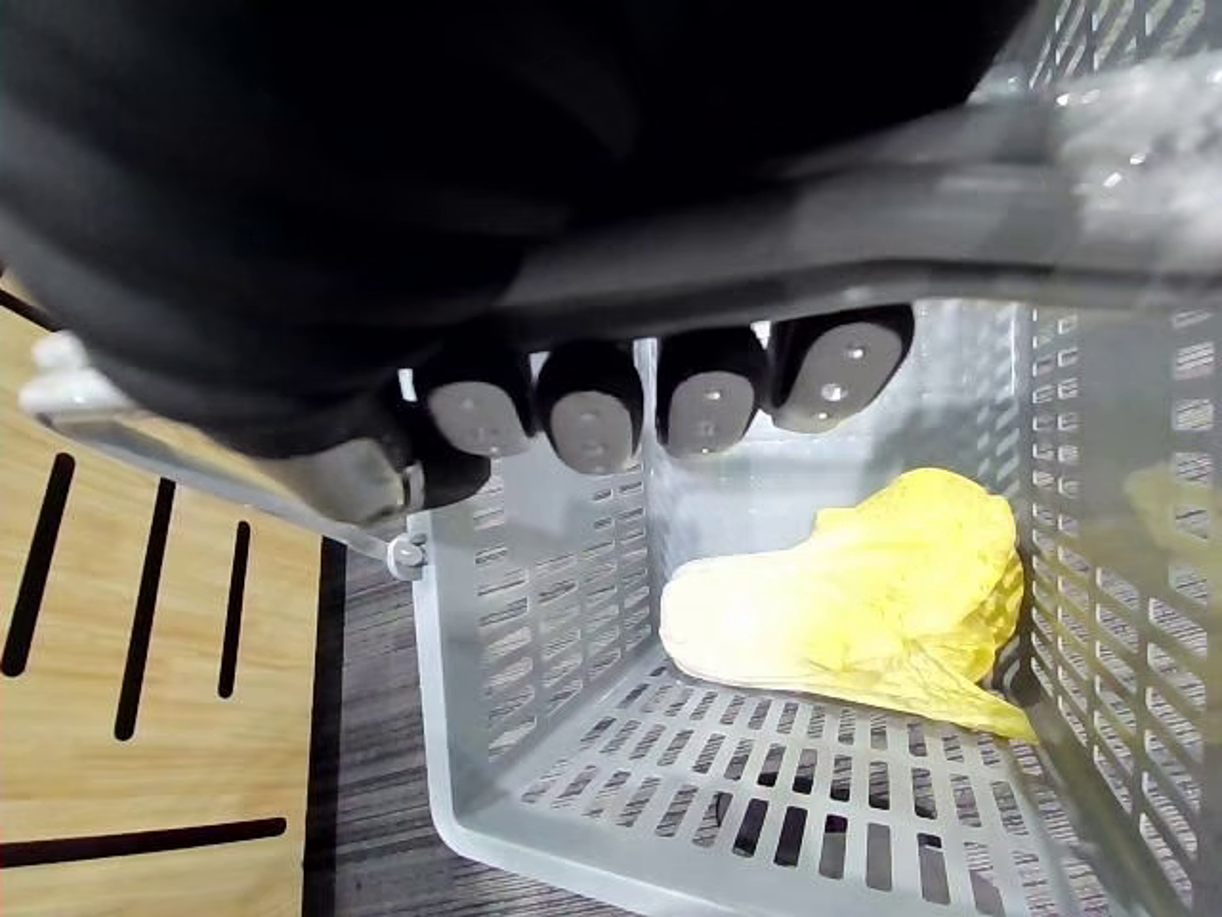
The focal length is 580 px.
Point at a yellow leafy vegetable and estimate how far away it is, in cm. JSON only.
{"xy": [888, 610], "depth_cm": 28.9}
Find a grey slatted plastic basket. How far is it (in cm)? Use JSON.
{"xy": [613, 778], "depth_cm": 26.1}
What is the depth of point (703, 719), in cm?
29.7
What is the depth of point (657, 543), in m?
0.369
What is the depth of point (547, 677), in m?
0.276
